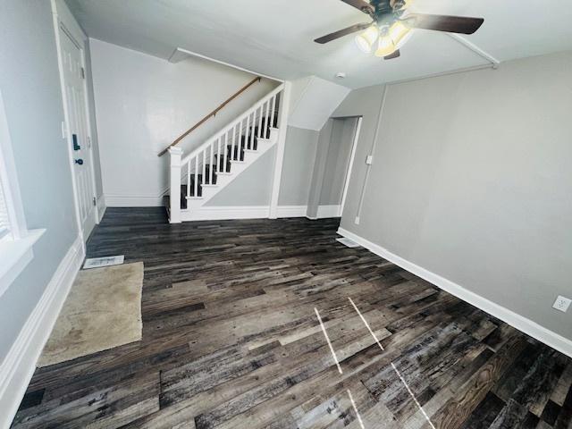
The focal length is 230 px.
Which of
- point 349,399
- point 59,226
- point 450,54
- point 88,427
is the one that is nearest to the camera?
point 88,427

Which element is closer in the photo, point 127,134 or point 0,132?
point 0,132

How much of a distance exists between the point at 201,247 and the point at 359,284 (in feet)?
6.27

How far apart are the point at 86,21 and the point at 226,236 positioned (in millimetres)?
2974

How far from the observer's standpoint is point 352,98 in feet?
12.1

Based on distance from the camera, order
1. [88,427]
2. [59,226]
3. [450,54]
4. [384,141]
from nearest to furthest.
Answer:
[88,427] → [59,226] → [450,54] → [384,141]

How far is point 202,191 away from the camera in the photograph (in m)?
3.68

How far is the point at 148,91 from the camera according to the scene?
3.75m

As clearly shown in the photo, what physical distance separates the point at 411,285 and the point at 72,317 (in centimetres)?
307

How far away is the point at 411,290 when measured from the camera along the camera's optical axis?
2.50m

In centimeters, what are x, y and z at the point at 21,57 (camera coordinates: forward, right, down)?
(136, -155, -92)

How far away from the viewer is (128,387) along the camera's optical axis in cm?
124

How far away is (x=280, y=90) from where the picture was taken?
12.6ft

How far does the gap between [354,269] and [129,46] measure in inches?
173

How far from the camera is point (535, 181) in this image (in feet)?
6.58

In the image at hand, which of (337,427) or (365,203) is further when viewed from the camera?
(365,203)

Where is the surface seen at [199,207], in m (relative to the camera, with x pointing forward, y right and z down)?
(3.76, -1.39, -0.11)

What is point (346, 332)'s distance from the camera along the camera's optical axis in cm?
182

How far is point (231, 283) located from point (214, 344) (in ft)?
2.34

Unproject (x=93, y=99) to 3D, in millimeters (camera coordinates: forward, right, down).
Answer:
(3322, -2747, -1638)

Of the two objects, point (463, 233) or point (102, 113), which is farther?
point (102, 113)

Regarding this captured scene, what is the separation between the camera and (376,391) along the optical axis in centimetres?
138

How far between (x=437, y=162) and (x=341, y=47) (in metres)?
1.62
